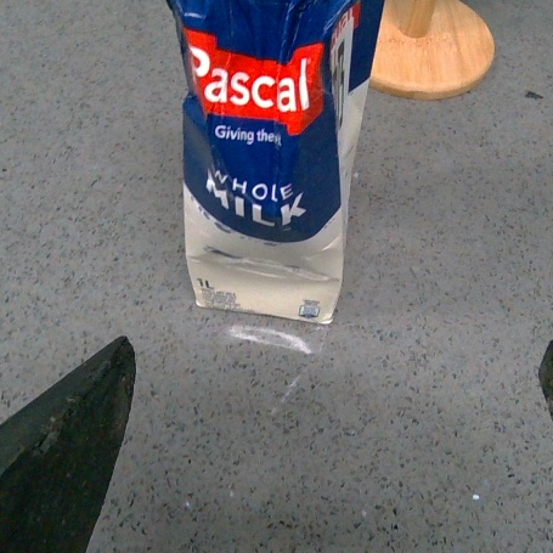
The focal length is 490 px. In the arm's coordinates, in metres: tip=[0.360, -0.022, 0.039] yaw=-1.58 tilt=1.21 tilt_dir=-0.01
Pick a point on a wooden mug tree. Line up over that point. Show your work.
Wooden mug tree: at (436, 45)
Spot straight below the gripper: (302, 517)
Offset right in the image ≈ 0.103 m
Offset up in the image ≈ 0.322 m
Image right, in the arm's axes = (cos(yaw), sin(yaw)) = (cos(-1.58), sin(-1.58)) = (-0.009, -1.000)
Image up, in the arm's axes = (-sin(yaw), cos(yaw)) = (1.000, -0.009)
Move = offset right × image right + offset up × image up = 0.103 × (-0.009, -1.000) + 0.322 × (1.000, -0.009) = (0.321, -0.106) m
New position = tip + move = (0.360, -0.022) + (0.321, -0.106) = (0.681, -0.128) m
Distance to move = √(0.321² + (-0.106)²) = 0.338 m
Lined up already (within 0.02 m)? 0.338 ≥ 0.02, so no
